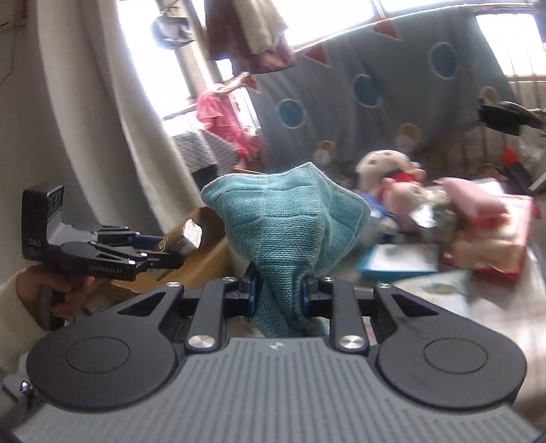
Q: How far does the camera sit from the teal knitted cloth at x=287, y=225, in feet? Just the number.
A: 0.4
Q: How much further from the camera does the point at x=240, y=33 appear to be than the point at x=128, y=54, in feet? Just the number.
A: 0.5
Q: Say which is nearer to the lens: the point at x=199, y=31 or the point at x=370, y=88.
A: point at x=370, y=88
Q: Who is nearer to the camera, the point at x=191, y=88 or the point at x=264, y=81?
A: point at x=264, y=81
